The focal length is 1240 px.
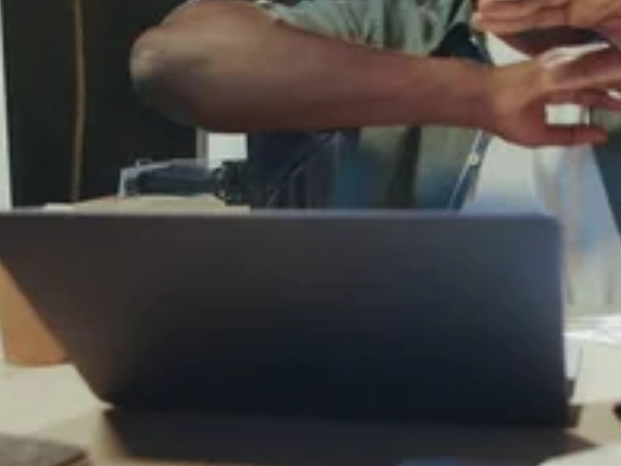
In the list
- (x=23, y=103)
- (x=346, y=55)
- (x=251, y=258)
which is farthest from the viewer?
(x=23, y=103)

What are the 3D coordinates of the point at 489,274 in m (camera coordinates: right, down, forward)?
(0.11, 0.03, 0.76)

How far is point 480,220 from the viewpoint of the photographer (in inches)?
28.9

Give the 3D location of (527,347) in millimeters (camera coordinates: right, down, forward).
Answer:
(145, 77, 825)

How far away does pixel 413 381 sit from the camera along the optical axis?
34.3 inches

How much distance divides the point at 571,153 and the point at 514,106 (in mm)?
318

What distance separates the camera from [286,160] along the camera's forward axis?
6.44 ft

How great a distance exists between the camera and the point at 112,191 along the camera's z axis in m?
4.40

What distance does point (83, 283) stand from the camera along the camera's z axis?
0.87 m

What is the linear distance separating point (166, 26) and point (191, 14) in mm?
47

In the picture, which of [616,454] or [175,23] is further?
[175,23]

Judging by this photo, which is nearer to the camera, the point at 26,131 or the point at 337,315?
the point at 337,315

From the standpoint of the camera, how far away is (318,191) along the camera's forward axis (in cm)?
203

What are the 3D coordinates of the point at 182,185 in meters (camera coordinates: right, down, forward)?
(-0.34, -0.12, 3.29)

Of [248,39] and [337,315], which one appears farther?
[248,39]

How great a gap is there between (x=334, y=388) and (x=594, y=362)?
0.33 metres

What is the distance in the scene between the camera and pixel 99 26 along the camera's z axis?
4.22m

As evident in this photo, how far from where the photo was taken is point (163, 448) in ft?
2.85

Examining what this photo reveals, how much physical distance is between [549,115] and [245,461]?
0.91 meters

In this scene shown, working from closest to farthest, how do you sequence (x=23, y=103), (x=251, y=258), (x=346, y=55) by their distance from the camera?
(x=251, y=258) < (x=346, y=55) < (x=23, y=103)

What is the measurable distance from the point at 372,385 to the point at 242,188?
1857 mm

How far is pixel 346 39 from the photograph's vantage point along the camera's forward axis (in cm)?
187

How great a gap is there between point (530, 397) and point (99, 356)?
1.06 ft
